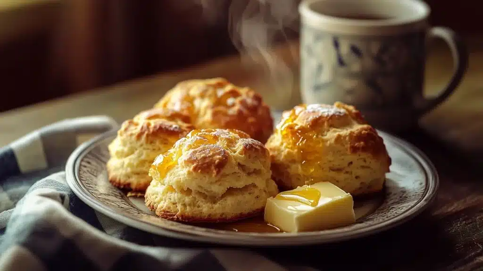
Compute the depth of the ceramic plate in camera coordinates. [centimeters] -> 48.0 cm.
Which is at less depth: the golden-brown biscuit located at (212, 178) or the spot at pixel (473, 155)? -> The golden-brown biscuit located at (212, 178).
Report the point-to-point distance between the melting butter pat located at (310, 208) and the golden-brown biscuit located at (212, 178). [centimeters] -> 5.3 cm.
